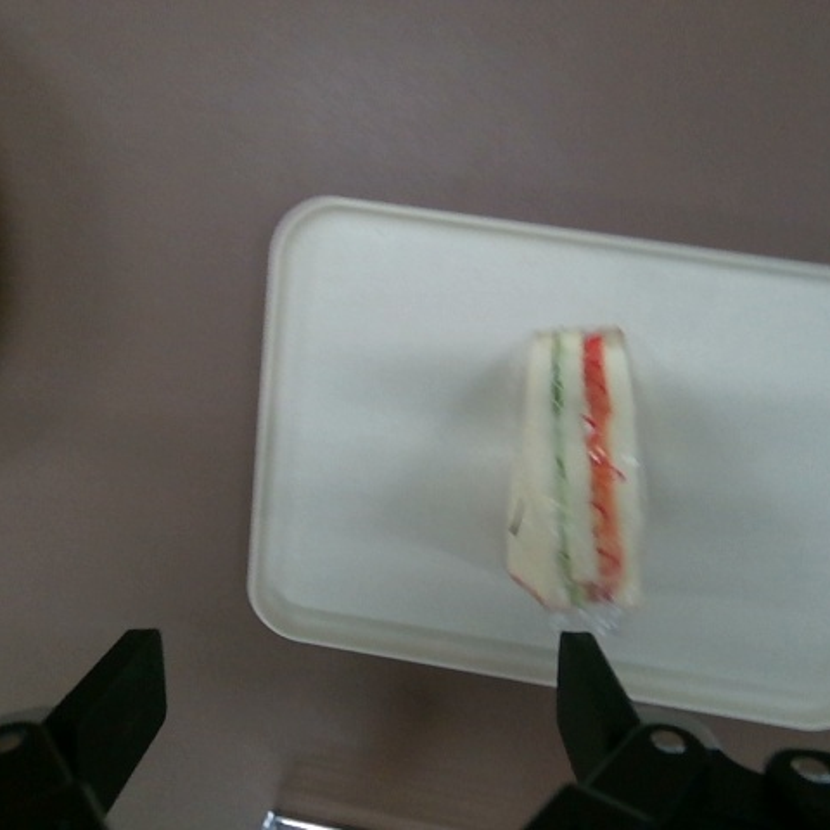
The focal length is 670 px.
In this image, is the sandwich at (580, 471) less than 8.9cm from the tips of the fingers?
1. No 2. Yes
1
